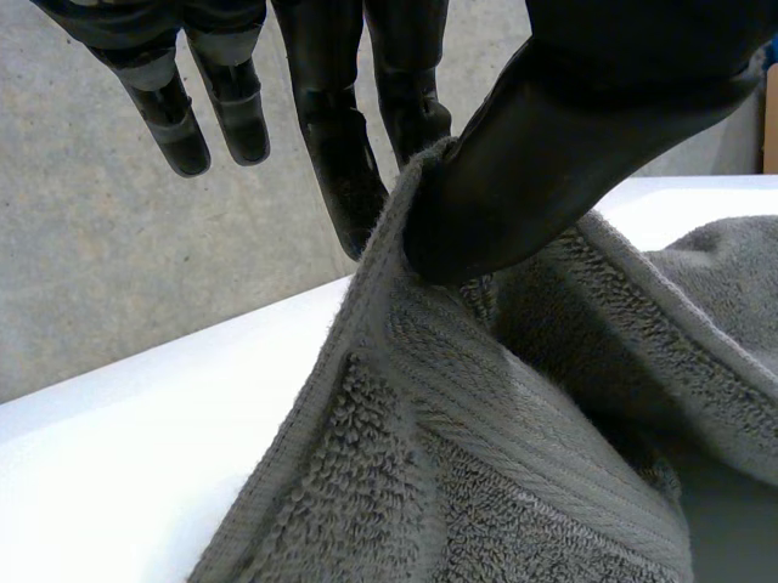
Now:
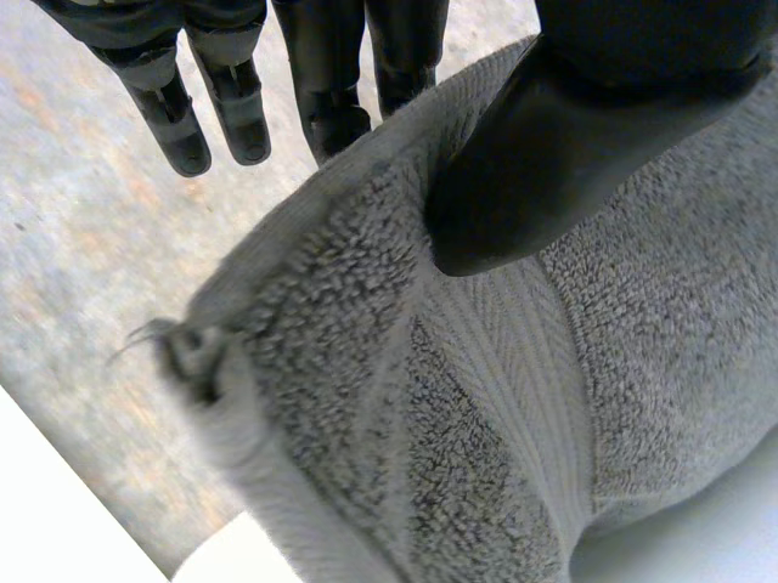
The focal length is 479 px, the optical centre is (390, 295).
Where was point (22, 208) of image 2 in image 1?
out of view
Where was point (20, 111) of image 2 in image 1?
out of view
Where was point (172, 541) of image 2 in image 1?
out of view
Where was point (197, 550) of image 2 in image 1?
out of view
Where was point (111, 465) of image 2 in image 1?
out of view
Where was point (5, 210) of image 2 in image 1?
out of view
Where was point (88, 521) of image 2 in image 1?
out of view
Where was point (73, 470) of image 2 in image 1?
out of view
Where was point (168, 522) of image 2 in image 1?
out of view
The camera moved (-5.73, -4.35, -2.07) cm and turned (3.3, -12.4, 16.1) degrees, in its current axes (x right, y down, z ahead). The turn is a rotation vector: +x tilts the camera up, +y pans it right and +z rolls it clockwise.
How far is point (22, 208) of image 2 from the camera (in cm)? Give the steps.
Same point in image 1: out of view, so can't triangulate
Estimated depth ~ 57.0 cm
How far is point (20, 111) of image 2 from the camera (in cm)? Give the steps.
Same point in image 1: out of view, so can't triangulate
Estimated depth ~ 56.6 cm
